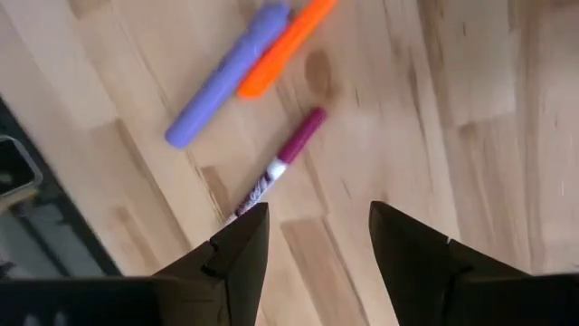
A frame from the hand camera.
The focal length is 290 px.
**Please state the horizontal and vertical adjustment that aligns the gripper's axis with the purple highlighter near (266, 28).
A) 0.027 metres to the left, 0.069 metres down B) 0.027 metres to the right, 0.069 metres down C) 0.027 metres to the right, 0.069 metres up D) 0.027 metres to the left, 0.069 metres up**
D) 0.027 metres to the left, 0.069 metres up

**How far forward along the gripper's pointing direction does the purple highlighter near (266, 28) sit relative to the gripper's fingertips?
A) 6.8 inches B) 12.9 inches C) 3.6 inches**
C) 3.6 inches

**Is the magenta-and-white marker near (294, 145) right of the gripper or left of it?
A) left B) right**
A) left

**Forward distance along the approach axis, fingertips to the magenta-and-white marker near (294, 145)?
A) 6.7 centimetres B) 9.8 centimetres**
B) 9.8 centimetres

